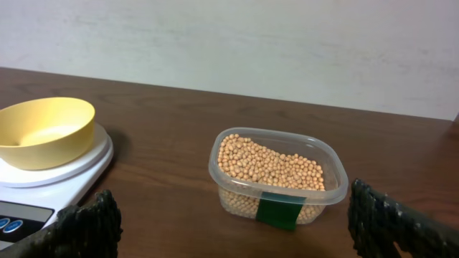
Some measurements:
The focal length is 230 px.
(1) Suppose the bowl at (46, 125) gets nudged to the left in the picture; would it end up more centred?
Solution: no
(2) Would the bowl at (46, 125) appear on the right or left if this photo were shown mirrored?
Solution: right
